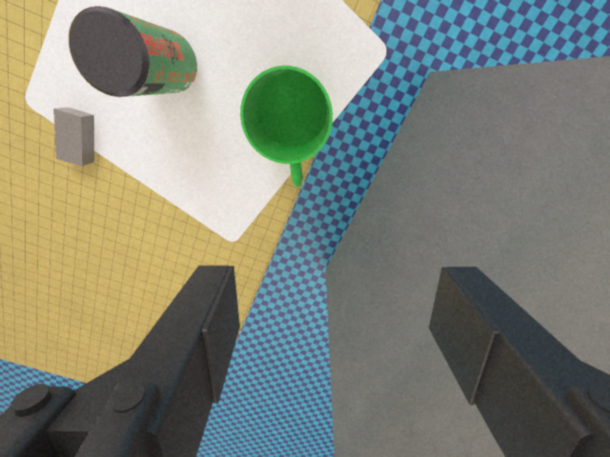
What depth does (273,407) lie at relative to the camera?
1829 millimetres

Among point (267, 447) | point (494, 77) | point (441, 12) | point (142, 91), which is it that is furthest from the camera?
point (267, 447)

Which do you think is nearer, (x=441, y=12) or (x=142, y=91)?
(x=142, y=91)

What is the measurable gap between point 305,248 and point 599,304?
1076 mm

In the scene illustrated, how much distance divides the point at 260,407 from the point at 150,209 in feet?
5.84

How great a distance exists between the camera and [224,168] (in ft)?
1.35

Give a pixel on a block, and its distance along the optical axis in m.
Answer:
(74, 135), 0.375 m

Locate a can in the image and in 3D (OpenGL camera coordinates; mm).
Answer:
(130, 54), at (-143, 142, -248)

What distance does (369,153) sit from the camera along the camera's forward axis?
115.1cm

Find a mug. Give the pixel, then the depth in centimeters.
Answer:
(286,116), 37.6 centimeters

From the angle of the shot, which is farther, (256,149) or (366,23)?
(366,23)

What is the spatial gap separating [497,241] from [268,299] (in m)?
1.16

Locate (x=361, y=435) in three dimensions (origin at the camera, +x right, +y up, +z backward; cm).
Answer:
(11.6, -42.4, -62.1)

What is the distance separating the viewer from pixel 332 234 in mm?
1306

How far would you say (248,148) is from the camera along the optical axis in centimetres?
39.8

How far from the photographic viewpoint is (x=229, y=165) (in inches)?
16.10

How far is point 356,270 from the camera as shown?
994 millimetres

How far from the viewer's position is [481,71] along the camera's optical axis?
2.284 feet

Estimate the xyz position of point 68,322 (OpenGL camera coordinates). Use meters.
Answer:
(-0.425, -0.169, -0.545)

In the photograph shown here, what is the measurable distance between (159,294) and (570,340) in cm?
55.7
